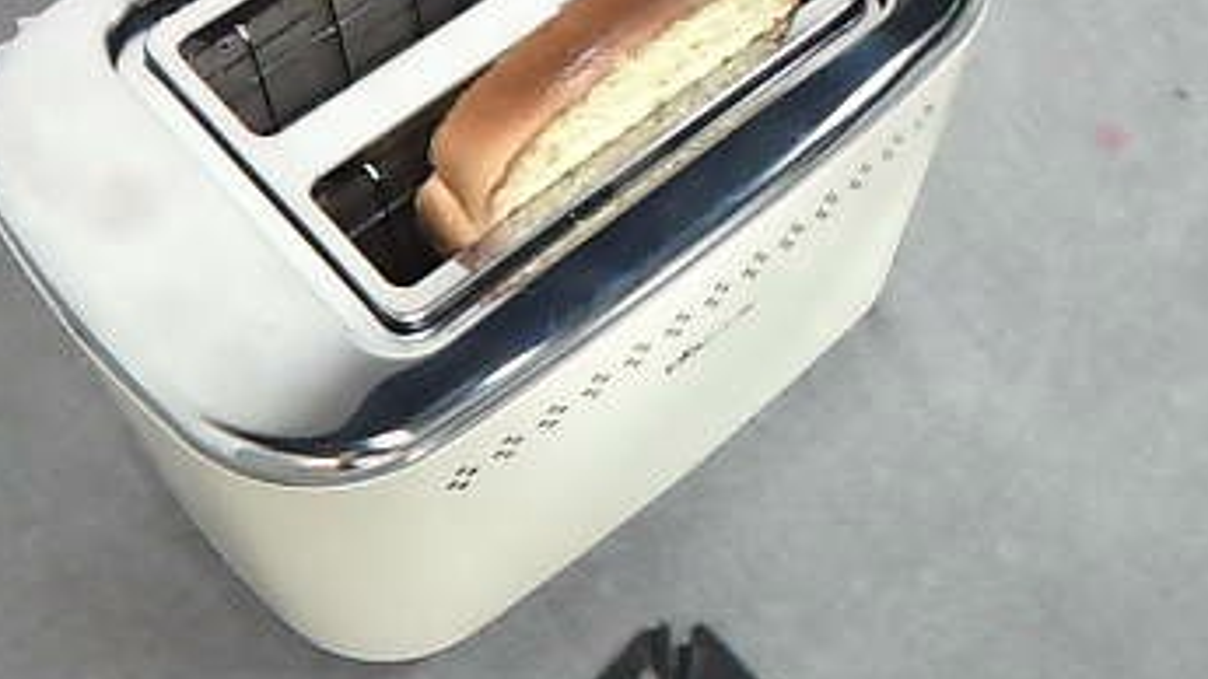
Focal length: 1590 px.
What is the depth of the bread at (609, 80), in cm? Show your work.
True span ≈ 3.1 cm
Edges: (561, 10), (638, 123)
Span in pixels = √((638 − 561)² + (123 − 10)²) = 137 px
Distance = focal length × true span ÷ span in pixels = 1590 × 3.1 ÷ 137 = 36.0 cm
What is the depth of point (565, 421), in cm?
39.9
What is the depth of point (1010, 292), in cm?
57.5
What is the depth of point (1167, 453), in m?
0.550
